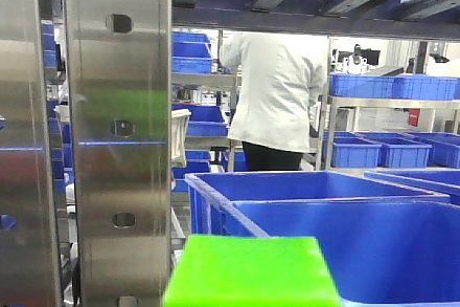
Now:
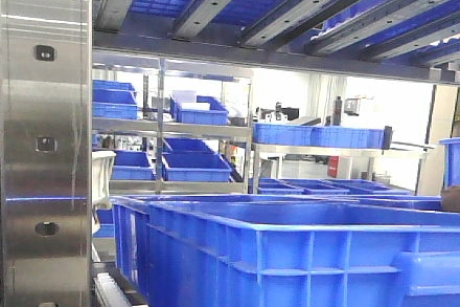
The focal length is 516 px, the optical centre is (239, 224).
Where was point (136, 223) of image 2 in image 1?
[211, 220]
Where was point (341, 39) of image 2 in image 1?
[436, 4]
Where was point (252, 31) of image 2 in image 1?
[336, 0]
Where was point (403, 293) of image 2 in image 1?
out of view
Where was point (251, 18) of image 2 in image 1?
out of view
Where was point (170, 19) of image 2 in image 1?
out of view
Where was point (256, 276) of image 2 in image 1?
out of view
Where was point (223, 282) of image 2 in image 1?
out of view
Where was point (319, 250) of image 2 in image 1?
out of view
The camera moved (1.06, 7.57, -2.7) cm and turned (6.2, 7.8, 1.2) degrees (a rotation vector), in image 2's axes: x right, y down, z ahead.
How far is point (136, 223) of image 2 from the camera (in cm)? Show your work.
Match in image 1: (211, 220)
Lens distortion: small
With the camera's turn undone = (211, 220) rotated by (-6.2, -7.8, -1.2) degrees = (140, 278)
Parallax in y = 278 - 223 = 55 px
Pixels from centre = 278 - 224 = 54 px
Depth = (focal length * move down - pixels from centre * move ahead) / parallax = (516 * 7.57 - 54 * (-2.7)) / 55 = (3906.12 - (-145.8)) / 55 = 4051.92 / 55 = 73.7 cm
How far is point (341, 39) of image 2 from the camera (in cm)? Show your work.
Match in image 1: (436, 4)
Lens distortion: small
With the camera's turn undone = (436, 4) rotated by (-6.2, -7.8, -1.2) degrees = (350, 72)
Parallax in y = 72 - 39 = 33 px
Pixels from centre = 72 - 224 = -152 px
Depth = (focal length * move down - pixels from centre * move ahead) / parallax = (516 * 7.57 - (-152) * (-2.7)) / 33 = (3906.12 - 410.4) / 33 = 3495.72 / 33 = 105.9 cm
